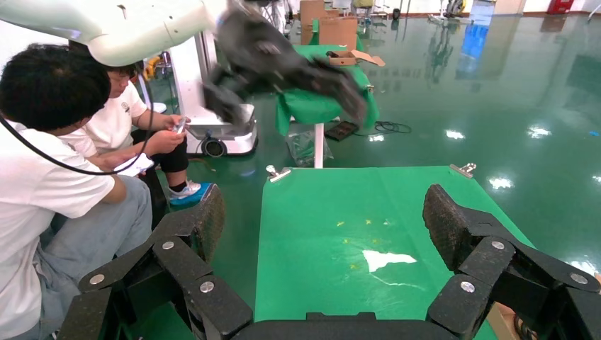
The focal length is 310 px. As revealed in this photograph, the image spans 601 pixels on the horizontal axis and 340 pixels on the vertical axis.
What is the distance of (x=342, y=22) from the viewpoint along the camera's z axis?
7.816 ft

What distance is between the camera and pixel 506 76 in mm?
3405

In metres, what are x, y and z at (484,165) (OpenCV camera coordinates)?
(1.222, -0.054, 2.064)

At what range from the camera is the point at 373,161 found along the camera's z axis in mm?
2144

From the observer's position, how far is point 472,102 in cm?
289.4

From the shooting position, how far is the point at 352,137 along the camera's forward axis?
2402 millimetres

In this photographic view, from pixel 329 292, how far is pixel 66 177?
606 mm

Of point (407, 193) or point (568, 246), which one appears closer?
point (407, 193)

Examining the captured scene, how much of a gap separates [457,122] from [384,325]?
285.3cm

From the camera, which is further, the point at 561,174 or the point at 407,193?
the point at 561,174

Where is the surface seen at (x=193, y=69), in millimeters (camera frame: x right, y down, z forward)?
(-656, -627, 1861)

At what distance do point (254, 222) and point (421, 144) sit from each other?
4.585ft

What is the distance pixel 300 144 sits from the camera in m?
2.255

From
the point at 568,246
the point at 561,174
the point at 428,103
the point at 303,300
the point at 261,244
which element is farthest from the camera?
the point at 428,103

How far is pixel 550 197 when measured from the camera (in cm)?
177.6

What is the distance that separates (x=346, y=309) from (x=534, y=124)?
279.6 centimetres

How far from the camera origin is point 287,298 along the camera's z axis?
0.551 meters

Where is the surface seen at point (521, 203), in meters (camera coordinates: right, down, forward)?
(1.242, 0.172, 1.739)

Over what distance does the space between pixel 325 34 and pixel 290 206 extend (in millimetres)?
2063

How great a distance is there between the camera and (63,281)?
77.7 cm

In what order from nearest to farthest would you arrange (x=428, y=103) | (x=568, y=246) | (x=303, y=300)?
(x=303, y=300), (x=568, y=246), (x=428, y=103)

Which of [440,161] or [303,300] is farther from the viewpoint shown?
[440,161]

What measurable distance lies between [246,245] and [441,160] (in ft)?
4.731
